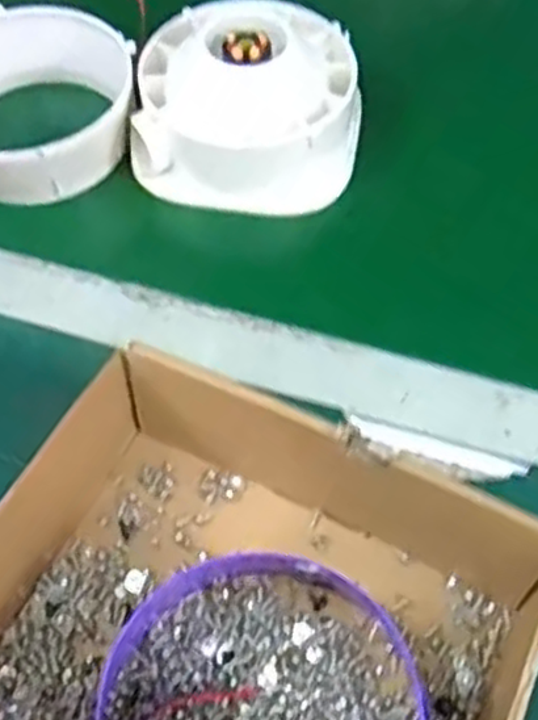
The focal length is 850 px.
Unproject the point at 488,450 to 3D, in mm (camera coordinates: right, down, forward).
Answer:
(106, 43, 416)

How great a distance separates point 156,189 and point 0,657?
0.283 meters

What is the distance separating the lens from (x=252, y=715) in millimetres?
343

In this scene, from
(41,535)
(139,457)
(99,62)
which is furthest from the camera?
(99,62)

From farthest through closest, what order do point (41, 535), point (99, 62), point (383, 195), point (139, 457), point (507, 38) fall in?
point (383, 195) > point (507, 38) > point (99, 62) > point (139, 457) > point (41, 535)

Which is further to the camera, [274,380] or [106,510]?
[274,380]

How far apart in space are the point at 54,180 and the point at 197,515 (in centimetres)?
22.0

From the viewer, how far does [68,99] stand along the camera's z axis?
582 mm

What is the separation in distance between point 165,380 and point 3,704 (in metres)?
0.147

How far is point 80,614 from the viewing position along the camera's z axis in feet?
1.200

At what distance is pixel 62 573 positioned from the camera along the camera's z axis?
374mm

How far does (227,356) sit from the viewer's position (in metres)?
0.445

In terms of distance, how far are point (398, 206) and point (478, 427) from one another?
0.374m

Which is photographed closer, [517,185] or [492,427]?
[492,427]

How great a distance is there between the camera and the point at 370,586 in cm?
37.3

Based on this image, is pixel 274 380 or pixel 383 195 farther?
pixel 383 195

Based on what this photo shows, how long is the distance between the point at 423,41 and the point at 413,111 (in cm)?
5.6

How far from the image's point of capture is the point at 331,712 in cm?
34.4

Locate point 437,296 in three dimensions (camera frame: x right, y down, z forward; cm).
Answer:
(14.9, -5.6, 76.1)

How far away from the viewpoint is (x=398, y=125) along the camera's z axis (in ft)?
2.443

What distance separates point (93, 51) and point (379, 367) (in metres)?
0.309

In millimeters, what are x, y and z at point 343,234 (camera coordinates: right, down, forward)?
(67, -113, 773)

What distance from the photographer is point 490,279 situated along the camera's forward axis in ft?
2.440
